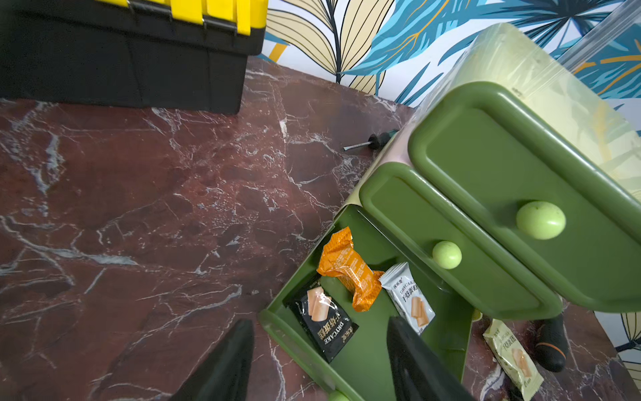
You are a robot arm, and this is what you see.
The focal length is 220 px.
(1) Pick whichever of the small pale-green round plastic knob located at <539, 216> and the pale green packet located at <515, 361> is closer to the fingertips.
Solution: The small pale-green round plastic knob
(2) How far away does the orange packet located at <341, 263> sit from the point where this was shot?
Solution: 26.1 centimetres
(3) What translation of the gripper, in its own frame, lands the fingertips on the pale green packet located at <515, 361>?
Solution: Right by 27.0 centimetres, down by 23.7 centimetres, forward by 11.9 centimetres
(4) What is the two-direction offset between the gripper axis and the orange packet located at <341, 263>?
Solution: Right by 2.6 centimetres, down by 9.2 centimetres
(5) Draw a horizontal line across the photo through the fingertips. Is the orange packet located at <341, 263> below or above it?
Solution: Above
